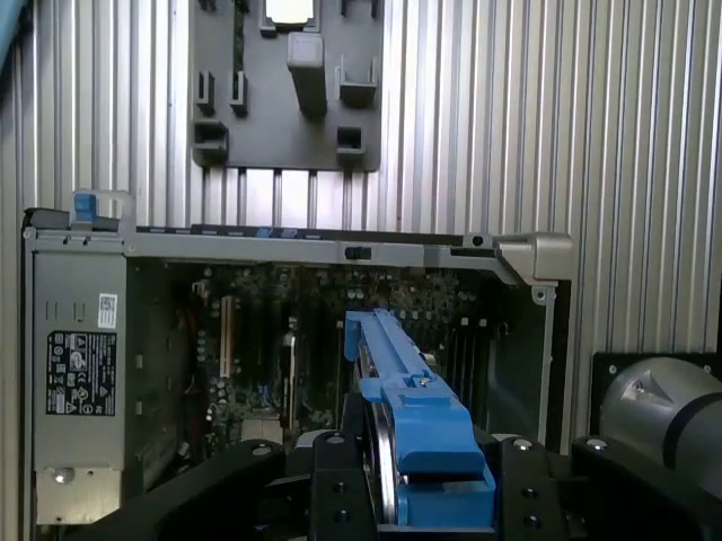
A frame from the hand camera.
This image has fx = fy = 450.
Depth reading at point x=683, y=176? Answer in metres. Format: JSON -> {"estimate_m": 0.532}
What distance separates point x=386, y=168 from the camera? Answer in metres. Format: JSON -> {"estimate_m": 0.509}
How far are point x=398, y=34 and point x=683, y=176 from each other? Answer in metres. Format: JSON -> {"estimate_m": 0.379}
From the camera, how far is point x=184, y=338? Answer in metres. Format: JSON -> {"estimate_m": 0.467}
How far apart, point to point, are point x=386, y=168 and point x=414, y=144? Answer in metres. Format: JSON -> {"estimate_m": 0.042}
